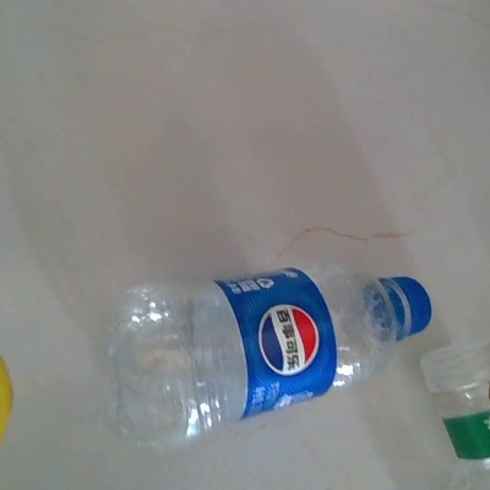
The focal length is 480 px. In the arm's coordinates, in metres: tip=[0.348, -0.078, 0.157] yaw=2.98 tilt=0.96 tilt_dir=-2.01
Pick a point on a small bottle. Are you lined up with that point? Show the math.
Small bottle: at (208, 354)
Spot straight below the gripper: (159, 399)
Offset right in the image ≈ 0.017 m
Offset up in the image ≈ 0.016 m
Image right, in the arm's axes = (cos(yaw), sin(yaw)) = (cos(2.98), sin(2.98)) = (-0.987, 0.161)
Image up, in the arm's axes = (-sin(yaw), cos(yaw)) = (-0.161, -0.987)
Move = offset right * image right + offset up * image up = 0.017 * (-0.987, 0.161) + 0.016 * (-0.161, -0.987) = (-0.019, -0.013) m
New position = tip + move = (0.348, -0.078) + (-0.019, -0.013) = (0.329, -0.091) m
Length of the move = sqrt((-0.019)^2 + (-0.013)^2) = 0.023 m
Lined up (within 0.02 m)? 0.023 >= 0.02, so no
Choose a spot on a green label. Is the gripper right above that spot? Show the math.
Green label: at (475, 434)
Spot straight below the gripper: (159, 399)
Offset right in the image ≈ 0.147 m
Offset up in the image ≈ -0.013 m
Image right, in the arm's axes = (cos(yaw), sin(yaw)) = (cos(2.98), sin(2.98)) = (-0.987, 0.161)
Image up, in the arm's axes = (-sin(yaw), cos(yaw)) = (-0.161, -0.987)
Move = offset right * image right + offset up * image up = 0.147 * (-0.987, 0.161) + (-0.013) * (-0.161, -0.987) = (-0.143, 0.036) m
New position = tip + move = (0.348, -0.078) + (-0.143, 0.036) = (0.205, -0.042) m
Length of the move = sqrt((-0.143)^2 + 0.036^2) = 0.147 m
Lined up (within 0.02 m)? 0.147 >= 0.02, so no
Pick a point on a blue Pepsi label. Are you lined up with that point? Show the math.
Blue Pepsi label: at (279, 306)
Spot straight below the gripper: (159, 399)
Offset right in the image ≈ 0.045 m
Offset up in the image ≈ 0.035 m
Image right, in the arm's axes = (cos(yaw), sin(yaw)) = (cos(2.98), sin(2.98)) = (-0.987, 0.161)
Image up, in the arm's axes = (-sin(yaw), cos(yaw)) = (-0.161, -0.987)
Move = offset right * image right + offset up * image up = 0.045 * (-0.987, 0.161) + 0.035 * (-0.161, -0.987) = (-0.050, -0.027) m
New position = tip + move = (0.348, -0.078) + (-0.050, -0.027) = (0.298, -0.105) m
Length of the move = sqrt((-0.050)^2 + (-0.027)^2) = 0.057 m
Lined up (within 0.02 m)? 0.057 >= 0.02, so no
